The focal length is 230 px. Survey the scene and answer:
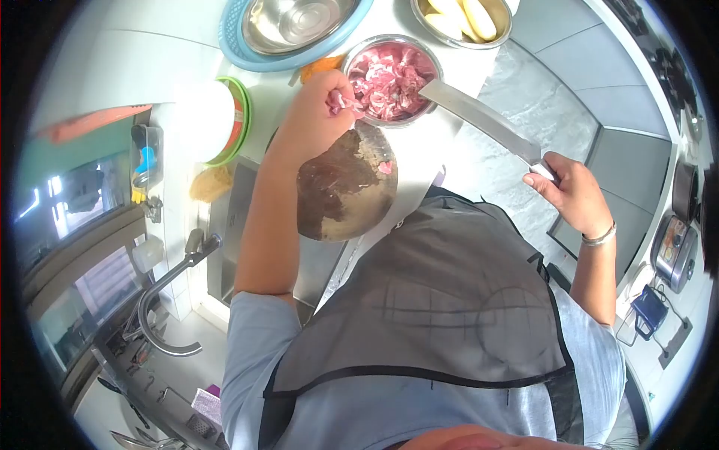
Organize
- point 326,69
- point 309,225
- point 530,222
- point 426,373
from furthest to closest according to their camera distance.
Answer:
point 530,222 → point 309,225 → point 326,69 → point 426,373

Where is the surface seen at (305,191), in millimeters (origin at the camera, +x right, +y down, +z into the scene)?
(-134, -66, 475)

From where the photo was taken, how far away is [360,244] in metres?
0.556

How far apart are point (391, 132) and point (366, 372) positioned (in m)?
1.166

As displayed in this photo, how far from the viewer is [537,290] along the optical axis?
0.179 metres

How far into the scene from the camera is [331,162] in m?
0.449

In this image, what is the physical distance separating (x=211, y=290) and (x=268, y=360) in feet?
2.418

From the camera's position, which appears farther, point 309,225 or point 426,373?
point 309,225

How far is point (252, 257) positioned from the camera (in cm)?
27.5

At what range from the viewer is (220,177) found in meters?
0.482

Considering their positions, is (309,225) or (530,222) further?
(530,222)

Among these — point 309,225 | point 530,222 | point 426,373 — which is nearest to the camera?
point 426,373

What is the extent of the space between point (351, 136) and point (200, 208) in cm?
53.0

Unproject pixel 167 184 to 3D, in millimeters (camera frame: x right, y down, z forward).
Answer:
(-516, -96, 415)

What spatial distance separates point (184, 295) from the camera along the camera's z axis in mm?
660

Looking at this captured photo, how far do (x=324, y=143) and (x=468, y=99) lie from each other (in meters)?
0.204

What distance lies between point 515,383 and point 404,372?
97mm

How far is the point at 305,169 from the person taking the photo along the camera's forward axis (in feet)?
1.519

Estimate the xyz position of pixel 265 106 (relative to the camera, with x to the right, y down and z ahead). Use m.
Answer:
(-0.247, -0.277, 0.463)

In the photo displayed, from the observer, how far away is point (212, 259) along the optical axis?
0.688 meters

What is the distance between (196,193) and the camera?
19.30 inches

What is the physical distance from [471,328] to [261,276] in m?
0.261
